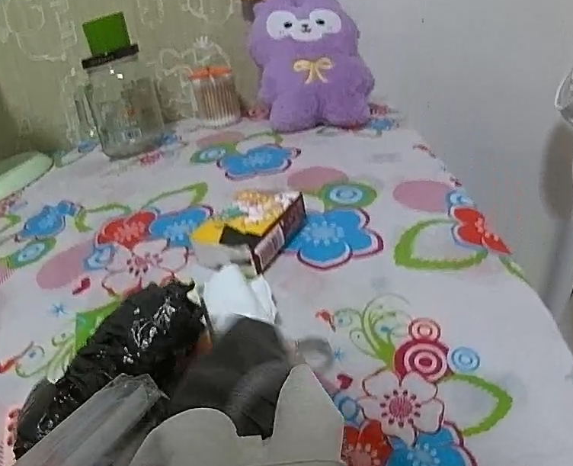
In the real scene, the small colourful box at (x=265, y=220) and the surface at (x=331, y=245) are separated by 5 centimeters, point to point.
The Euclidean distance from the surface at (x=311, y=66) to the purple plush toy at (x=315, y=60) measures 1 centimeter.
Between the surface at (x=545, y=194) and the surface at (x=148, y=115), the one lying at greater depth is the surface at (x=545, y=194).
